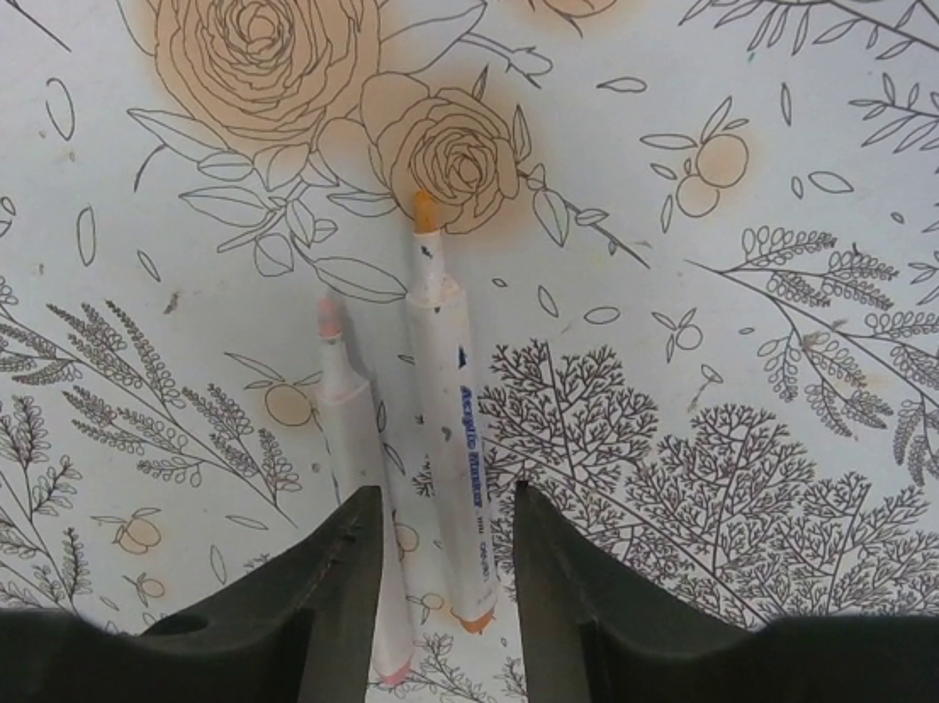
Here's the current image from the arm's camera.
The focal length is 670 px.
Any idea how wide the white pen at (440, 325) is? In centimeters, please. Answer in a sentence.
The true width of the white pen at (440, 325) is 1.2 centimeters.
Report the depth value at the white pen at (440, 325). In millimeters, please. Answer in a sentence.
The distance from the camera to the white pen at (440, 325) is 139 millimeters.
